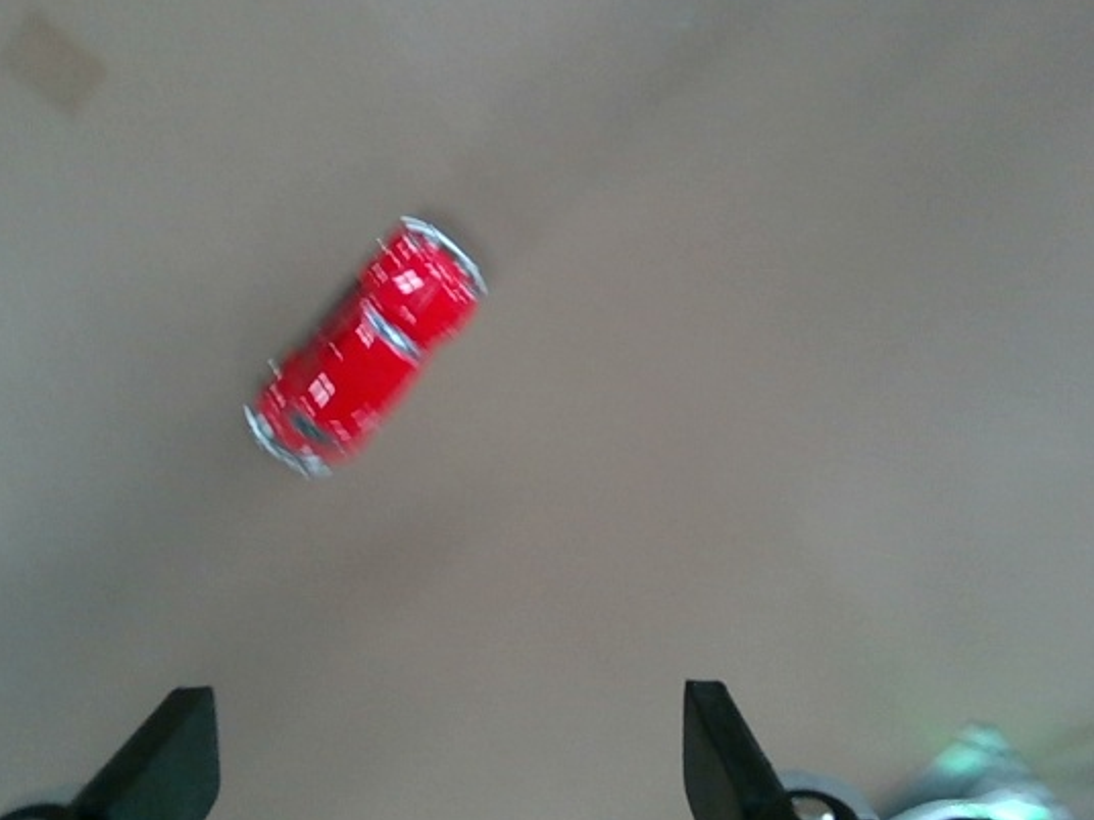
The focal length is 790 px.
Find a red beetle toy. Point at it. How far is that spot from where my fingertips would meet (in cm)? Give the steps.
Where the fingertips would meet: pixel (454, 699), depth: about 16.4 cm
Red beetle toy: pixel (327, 396), depth: about 32.3 cm
Ahead = object depth - fingertip depth = 32.3 - 16.4 = 15.9 cm
Right of the fingertips: about -6.2 cm
Down from the fingertips: about -6.4 cm
Straight-line distance = sqrt(ahead^2 + right^2 + down^2) = sqrt(15.9^2 + (-6.2)^2 + (-6.4)^2) = 18.2 cm
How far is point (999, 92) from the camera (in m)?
0.375
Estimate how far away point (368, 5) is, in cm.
29.9
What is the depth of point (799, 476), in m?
0.426
